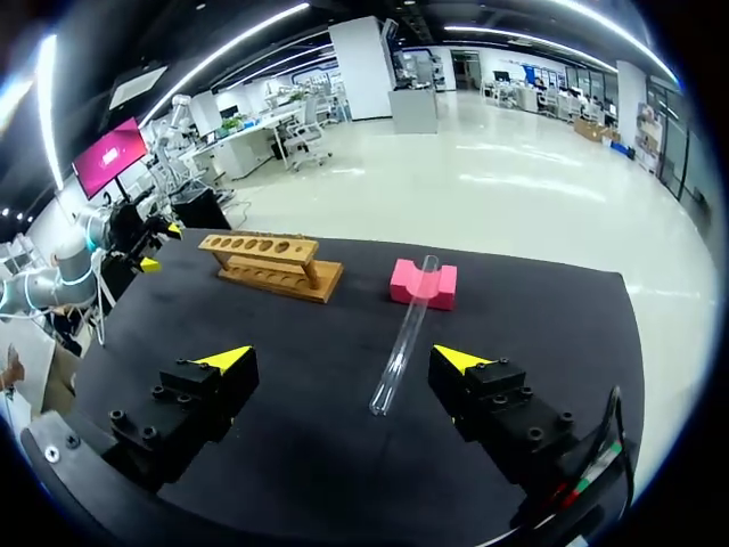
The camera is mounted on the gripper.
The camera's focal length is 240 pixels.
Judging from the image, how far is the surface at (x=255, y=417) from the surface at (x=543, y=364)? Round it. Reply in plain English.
The distance is about 13 inches.
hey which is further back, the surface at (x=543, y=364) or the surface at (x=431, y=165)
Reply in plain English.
The surface at (x=431, y=165), by depth.
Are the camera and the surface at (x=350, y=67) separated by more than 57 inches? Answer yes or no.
Yes.
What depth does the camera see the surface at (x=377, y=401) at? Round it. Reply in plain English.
I'd say 9 inches.
